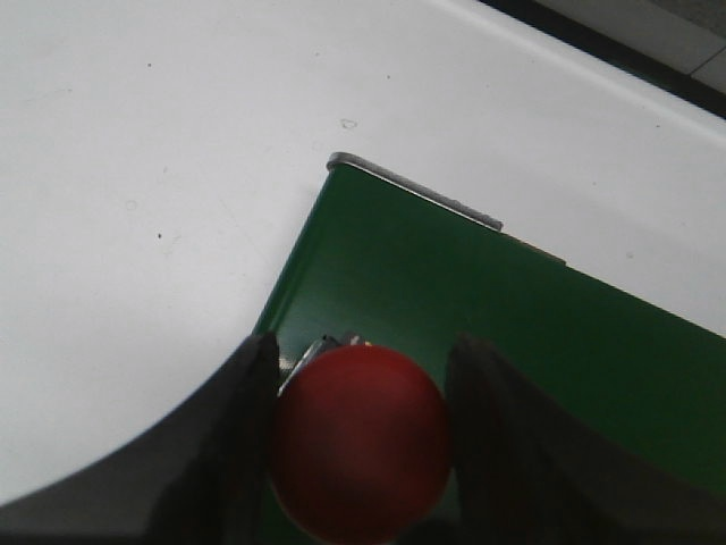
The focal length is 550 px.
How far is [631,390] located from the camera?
0.23 metres

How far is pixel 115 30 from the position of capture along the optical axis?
31.4 centimetres

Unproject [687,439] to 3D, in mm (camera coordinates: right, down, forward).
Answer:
(134, 80, 232)

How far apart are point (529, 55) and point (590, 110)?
5.1 cm

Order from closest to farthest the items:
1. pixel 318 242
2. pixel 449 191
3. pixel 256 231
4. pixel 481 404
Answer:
pixel 481 404, pixel 318 242, pixel 256 231, pixel 449 191

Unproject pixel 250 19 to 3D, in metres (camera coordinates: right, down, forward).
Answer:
(-0.067, -0.133, 0.328)

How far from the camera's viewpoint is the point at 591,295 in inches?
9.53

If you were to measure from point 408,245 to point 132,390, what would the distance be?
0.15 m

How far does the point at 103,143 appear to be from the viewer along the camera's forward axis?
11.67 inches

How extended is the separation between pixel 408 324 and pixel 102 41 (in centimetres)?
23.4

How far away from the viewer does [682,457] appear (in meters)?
0.23

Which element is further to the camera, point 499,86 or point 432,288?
point 499,86

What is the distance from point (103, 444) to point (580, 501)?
25.2 cm

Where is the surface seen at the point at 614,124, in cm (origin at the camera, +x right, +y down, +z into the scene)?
(15.5, -7.6, 34.7)

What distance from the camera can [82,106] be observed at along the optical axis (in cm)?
30.0

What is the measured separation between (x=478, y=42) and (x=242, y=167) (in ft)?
0.55

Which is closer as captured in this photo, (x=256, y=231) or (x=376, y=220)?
(x=376, y=220)

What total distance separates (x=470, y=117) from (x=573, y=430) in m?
0.27

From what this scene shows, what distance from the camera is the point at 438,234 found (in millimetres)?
239

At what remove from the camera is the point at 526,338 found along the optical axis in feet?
0.77

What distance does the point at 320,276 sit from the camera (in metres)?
0.23

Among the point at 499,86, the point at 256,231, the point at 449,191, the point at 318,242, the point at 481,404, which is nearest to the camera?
the point at 481,404

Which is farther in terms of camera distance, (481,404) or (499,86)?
(499,86)
